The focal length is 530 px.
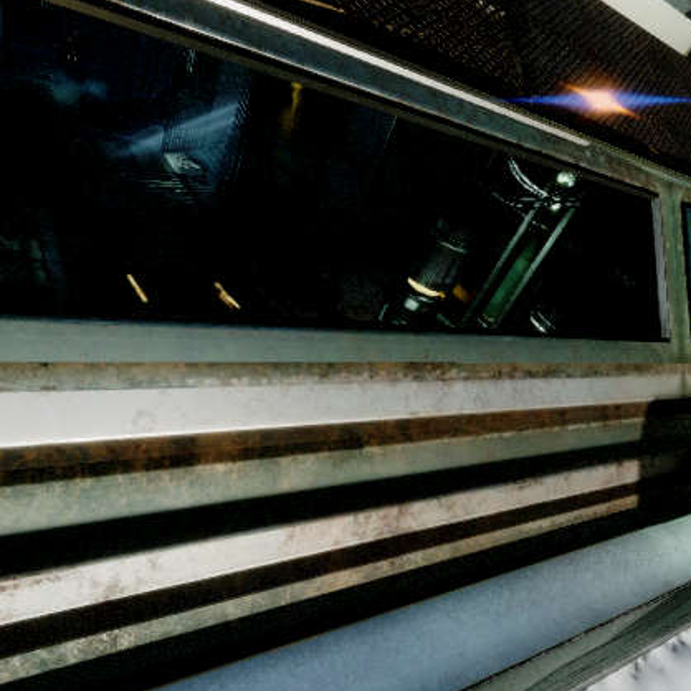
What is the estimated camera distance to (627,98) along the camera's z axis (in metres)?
3.72

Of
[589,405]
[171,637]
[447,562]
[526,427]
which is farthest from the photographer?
[589,405]

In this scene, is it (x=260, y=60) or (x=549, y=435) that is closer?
(x=260, y=60)

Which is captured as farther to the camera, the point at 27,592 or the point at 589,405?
the point at 589,405

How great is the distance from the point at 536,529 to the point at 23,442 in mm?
1423

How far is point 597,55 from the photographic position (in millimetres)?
3622

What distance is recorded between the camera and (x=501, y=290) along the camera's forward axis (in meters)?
6.86

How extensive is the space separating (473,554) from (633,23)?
417 centimetres

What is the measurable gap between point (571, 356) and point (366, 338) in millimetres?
866

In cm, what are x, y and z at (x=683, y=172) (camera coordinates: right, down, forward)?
(230, -114, 401)

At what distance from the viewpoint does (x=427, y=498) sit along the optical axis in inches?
53.7

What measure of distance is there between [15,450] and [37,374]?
13 cm

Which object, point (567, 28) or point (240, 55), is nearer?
point (240, 55)

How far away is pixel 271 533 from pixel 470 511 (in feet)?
2.05

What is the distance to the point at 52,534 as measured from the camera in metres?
0.84

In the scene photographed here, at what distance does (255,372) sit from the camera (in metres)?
1.12

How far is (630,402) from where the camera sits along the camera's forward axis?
2.02 m

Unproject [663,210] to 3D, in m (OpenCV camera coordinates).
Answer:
(1.28, -0.52, 2.35)

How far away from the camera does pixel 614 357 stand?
199 cm

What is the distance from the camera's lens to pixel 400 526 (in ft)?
4.26

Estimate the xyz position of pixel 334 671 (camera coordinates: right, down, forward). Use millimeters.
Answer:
(-23, 677, 1019)

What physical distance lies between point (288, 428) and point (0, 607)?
0.62 m

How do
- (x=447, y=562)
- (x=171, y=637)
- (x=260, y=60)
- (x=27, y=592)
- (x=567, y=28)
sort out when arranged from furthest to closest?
(x=567, y=28) > (x=447, y=562) > (x=260, y=60) > (x=171, y=637) > (x=27, y=592)
